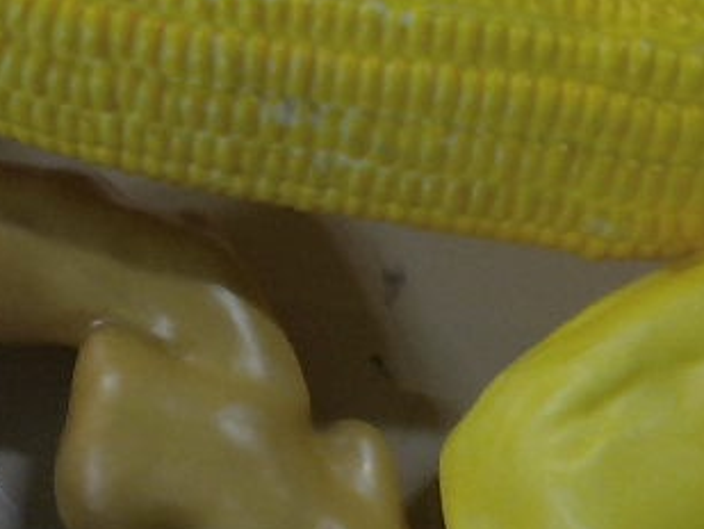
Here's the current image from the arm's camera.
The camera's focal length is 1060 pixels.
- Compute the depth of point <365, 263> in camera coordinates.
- 226 millimeters.
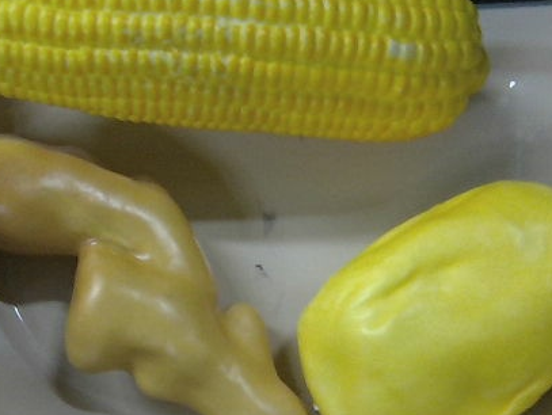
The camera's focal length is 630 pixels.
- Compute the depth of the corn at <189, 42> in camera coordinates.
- 176 millimeters.
